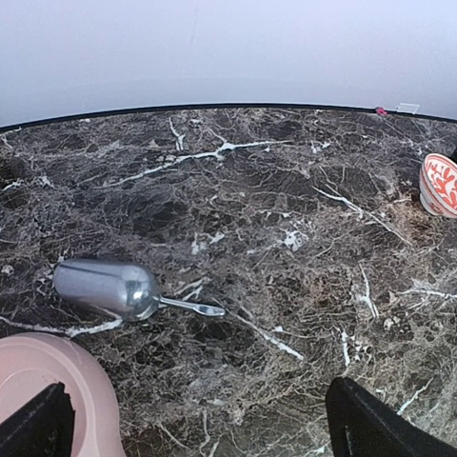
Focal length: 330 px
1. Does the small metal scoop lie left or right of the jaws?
Hmm, left.
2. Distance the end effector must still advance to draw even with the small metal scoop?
7.4in forward.
